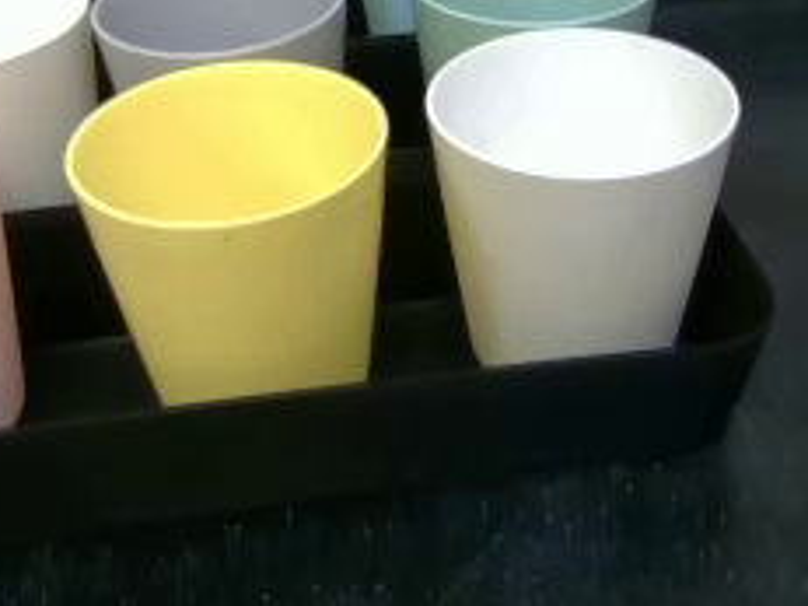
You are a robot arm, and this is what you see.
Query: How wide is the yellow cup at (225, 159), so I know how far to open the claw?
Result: 64mm
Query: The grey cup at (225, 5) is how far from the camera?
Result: 368mm
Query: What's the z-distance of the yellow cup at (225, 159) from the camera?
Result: 302mm
